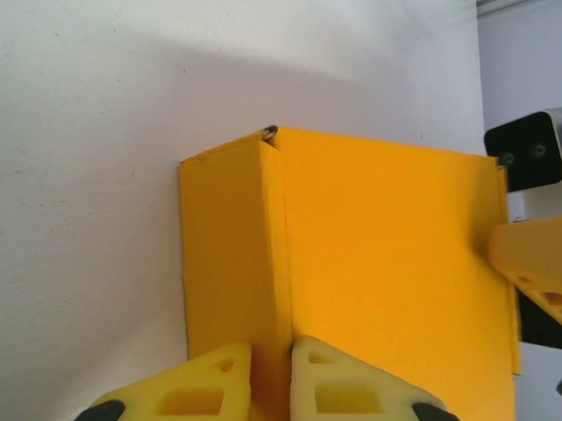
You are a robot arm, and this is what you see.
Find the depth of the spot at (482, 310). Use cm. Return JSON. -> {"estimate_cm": 16.0}
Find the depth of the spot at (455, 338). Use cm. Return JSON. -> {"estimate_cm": 14.5}
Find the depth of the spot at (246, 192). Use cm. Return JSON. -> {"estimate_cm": 9.5}
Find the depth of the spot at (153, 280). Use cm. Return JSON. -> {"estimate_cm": 10.5}
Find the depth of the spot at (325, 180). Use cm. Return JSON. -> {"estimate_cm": 10.6}
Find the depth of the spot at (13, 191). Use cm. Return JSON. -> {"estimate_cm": 7.8}
